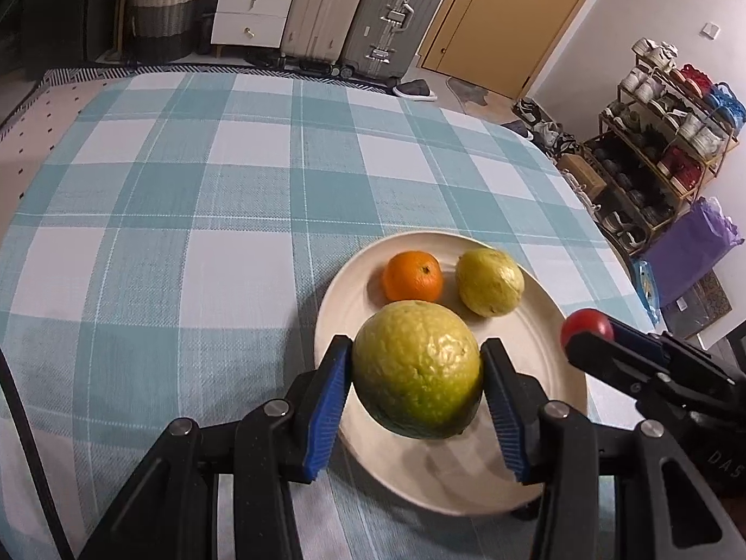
In terms of depth, which comes first from the camera: the checked teal-and-white tablecloth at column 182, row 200 or the large yellow-green citrus? Return JSON. Answer: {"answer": "large yellow-green citrus"}
Could you tell me whether the pale yellow fruit would fit into a gap 3 in wide? Return JSON. Answer: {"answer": true}
Work out how far the pale yellow fruit is from the camera's viewpoint. (in inches) Return JSON. Answer: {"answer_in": 8.4}
